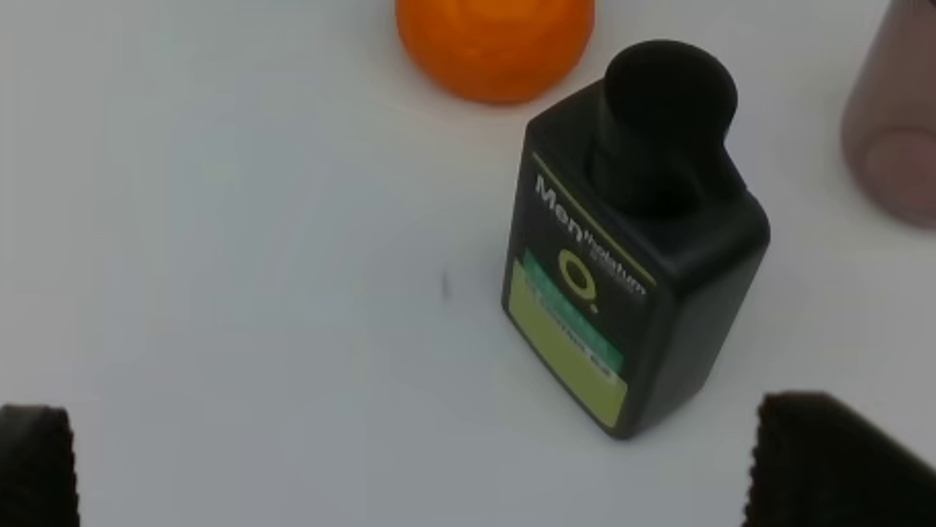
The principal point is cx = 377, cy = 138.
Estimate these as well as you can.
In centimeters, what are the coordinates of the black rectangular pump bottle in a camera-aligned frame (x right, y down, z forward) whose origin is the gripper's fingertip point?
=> 6.4, -0.6, 19.2
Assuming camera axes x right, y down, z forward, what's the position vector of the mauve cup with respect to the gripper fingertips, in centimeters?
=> 16.9, -3.5, 26.6
